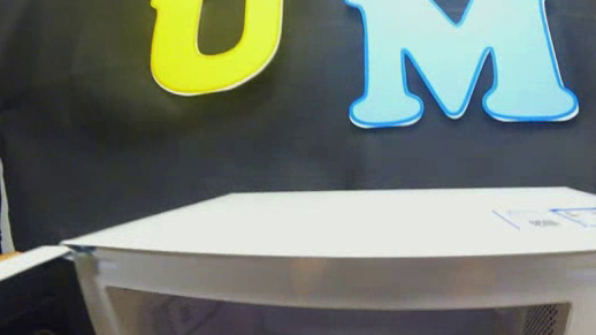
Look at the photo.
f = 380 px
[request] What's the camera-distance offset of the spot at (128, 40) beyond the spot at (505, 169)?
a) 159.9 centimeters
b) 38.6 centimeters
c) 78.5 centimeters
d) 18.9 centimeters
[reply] d)
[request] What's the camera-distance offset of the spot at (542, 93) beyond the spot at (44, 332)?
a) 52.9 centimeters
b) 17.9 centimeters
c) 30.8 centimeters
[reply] c)
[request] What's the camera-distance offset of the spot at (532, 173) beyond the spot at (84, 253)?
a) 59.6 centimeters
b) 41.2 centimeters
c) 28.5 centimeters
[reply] c)
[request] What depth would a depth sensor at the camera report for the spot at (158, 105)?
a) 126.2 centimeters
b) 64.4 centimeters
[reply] b)
